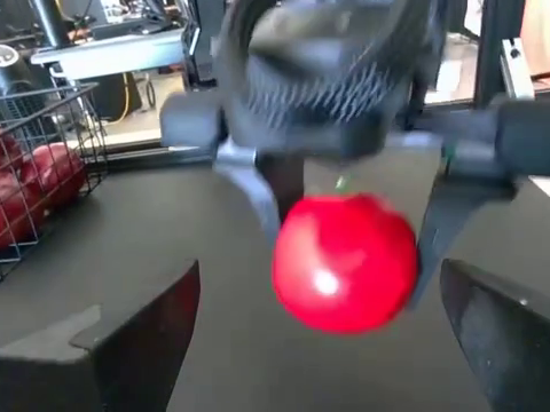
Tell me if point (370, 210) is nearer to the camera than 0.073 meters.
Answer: No
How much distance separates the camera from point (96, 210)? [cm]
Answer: Roughly 46.0 centimeters
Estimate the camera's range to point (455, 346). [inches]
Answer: Roughly 8.5 inches
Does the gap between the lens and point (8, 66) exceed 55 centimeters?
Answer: Yes
